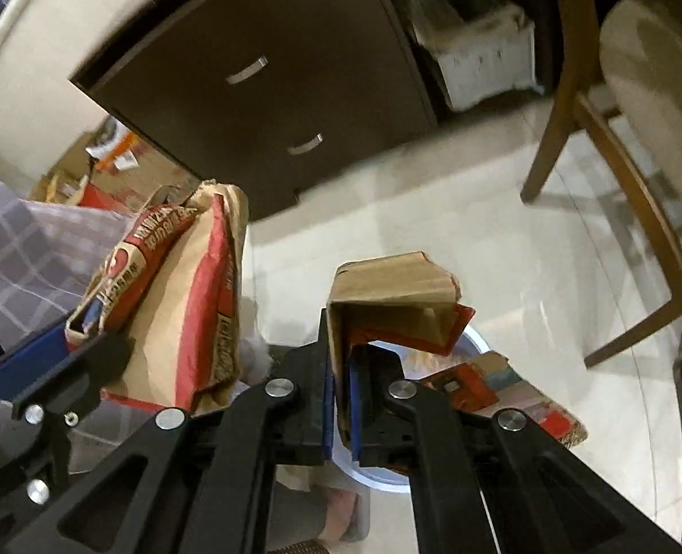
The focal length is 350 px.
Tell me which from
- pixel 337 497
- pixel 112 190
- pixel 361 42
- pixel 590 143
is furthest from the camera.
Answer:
pixel 112 190

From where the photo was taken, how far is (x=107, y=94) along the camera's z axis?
491 mm

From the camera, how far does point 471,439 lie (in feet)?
0.237

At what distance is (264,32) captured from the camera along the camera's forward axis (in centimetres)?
46.3

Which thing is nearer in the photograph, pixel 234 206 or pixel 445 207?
pixel 234 206

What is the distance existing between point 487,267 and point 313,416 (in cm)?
66.0

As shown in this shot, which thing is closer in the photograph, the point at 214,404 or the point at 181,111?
the point at 214,404

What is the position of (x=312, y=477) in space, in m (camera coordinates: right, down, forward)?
(-0.060, 0.432, 0.665)

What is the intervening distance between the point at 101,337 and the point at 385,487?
384mm

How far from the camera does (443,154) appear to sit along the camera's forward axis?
2.566ft

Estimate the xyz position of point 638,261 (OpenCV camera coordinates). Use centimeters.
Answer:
(59.1, -0.7, 51.6)

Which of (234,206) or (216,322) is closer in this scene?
(216,322)

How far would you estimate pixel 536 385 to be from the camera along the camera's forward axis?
55.5cm

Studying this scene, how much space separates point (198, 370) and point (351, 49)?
1.960 feet

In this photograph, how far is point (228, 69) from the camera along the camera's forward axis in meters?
0.520

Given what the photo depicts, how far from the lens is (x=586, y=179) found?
609 millimetres

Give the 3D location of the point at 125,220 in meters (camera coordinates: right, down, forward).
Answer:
(-0.246, -0.057, 0.345)

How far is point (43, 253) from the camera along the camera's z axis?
0.247 meters

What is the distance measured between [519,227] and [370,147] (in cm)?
38.5

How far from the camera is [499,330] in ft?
2.026

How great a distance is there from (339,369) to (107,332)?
0.280 feet

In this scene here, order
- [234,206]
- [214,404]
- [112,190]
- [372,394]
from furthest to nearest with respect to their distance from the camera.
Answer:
[112,190] → [234,206] → [214,404] → [372,394]
